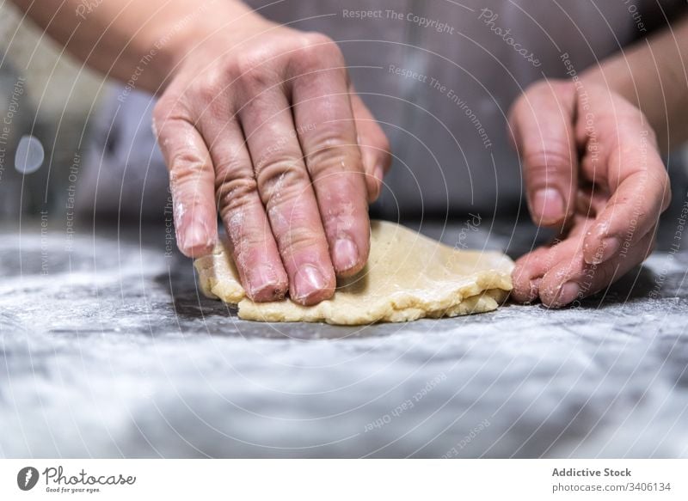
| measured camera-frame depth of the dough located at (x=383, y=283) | 484 mm |
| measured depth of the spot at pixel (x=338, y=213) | 475 mm |
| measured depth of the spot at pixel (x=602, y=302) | 486 mm |
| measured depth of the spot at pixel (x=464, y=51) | 541 mm |
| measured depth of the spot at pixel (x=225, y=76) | 493 mm |
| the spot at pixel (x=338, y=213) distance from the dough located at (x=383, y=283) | 44 mm |
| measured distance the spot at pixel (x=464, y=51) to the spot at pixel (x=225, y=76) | 144 mm |
